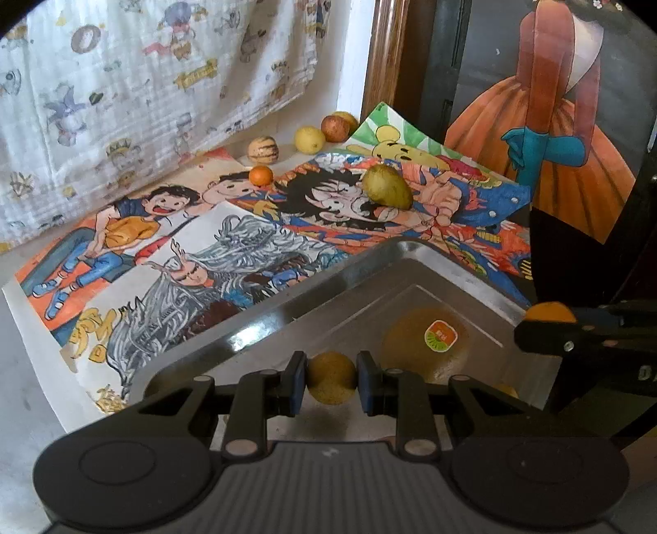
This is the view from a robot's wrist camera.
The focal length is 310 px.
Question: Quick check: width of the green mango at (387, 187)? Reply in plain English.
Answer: Around 2.8 inches, I'd say.

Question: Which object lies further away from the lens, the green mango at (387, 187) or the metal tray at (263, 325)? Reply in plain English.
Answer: The green mango is farther.

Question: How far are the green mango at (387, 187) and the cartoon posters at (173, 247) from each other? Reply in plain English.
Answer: 10.5 inches or so.

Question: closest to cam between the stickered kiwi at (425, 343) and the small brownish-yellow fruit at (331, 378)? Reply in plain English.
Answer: Pretty sure it's the small brownish-yellow fruit.

